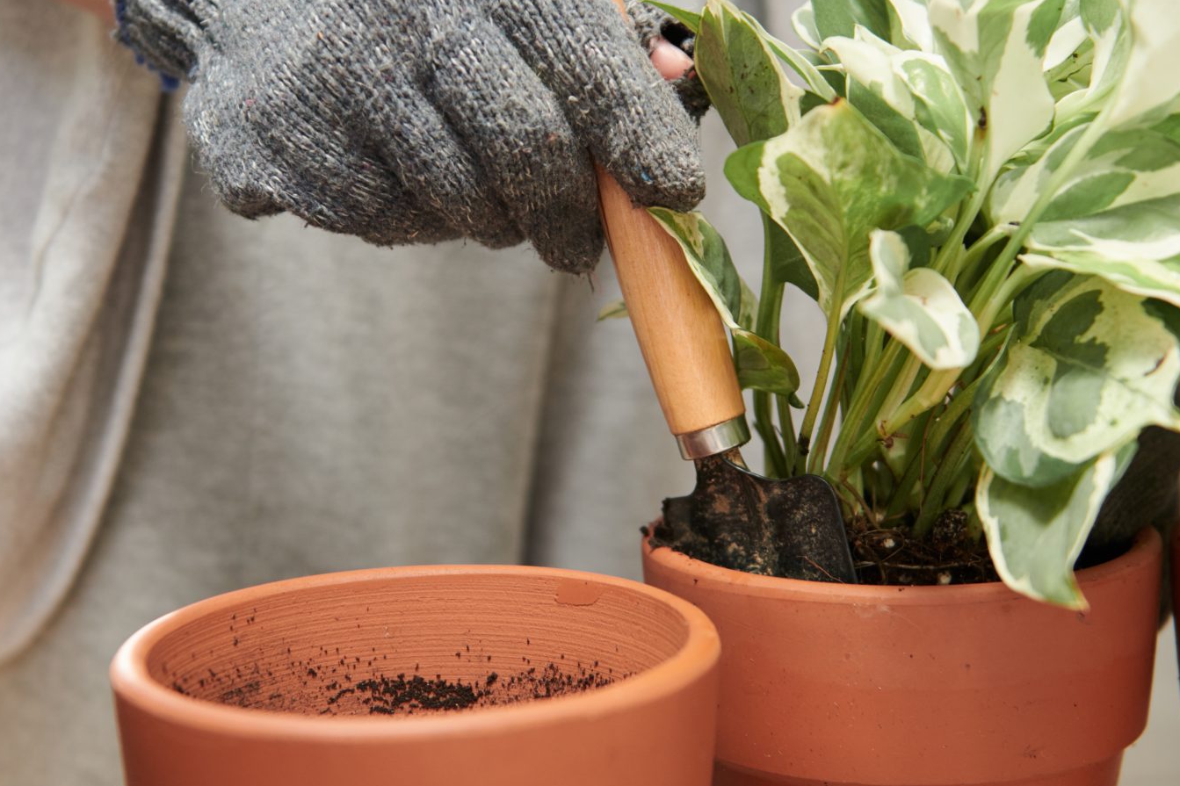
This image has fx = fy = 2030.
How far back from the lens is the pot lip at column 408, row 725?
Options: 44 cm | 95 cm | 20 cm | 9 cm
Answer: 44 cm
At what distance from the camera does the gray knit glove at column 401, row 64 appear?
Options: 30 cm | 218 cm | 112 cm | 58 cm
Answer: 58 cm
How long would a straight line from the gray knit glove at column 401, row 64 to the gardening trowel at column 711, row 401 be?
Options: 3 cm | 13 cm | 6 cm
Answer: 13 cm
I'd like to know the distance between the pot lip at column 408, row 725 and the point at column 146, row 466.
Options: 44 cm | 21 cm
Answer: 44 cm
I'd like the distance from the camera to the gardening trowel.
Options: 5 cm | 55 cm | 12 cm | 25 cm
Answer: 55 cm
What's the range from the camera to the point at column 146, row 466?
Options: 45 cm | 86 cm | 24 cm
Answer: 86 cm
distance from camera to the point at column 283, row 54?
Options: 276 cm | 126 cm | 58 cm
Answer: 58 cm
